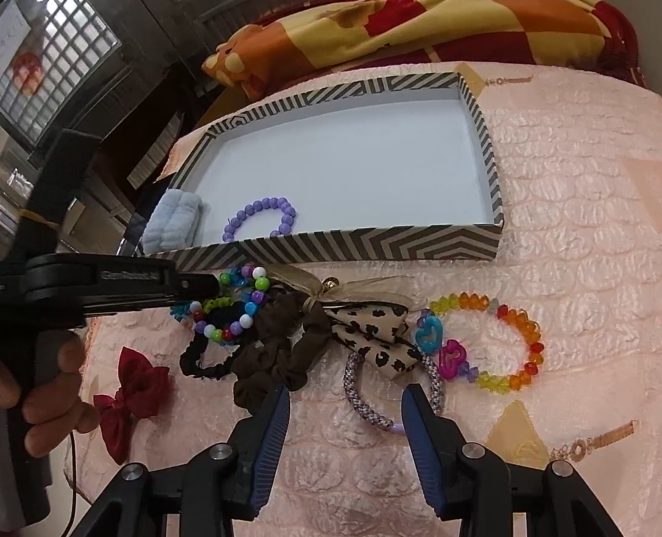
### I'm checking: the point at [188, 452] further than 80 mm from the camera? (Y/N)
Y

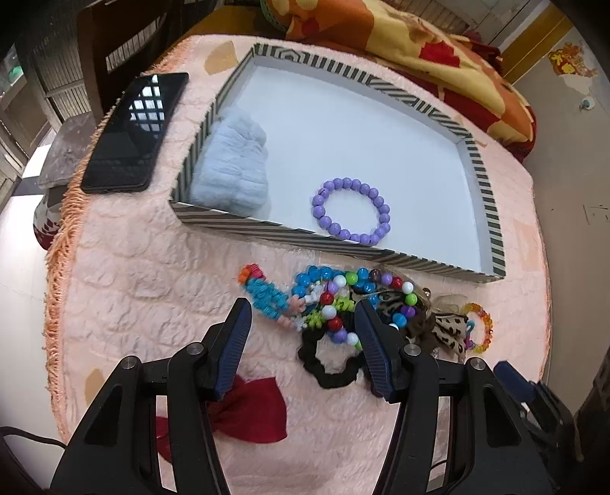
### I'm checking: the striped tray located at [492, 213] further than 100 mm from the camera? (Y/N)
Y

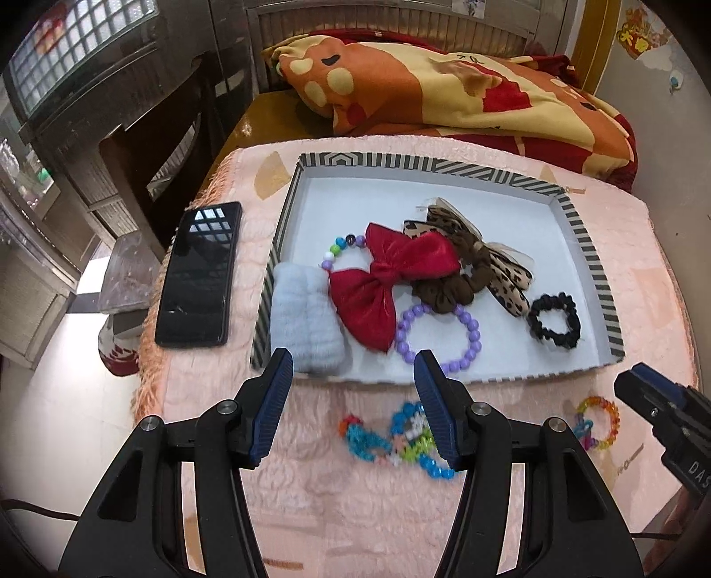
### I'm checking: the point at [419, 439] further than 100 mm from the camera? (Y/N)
Y

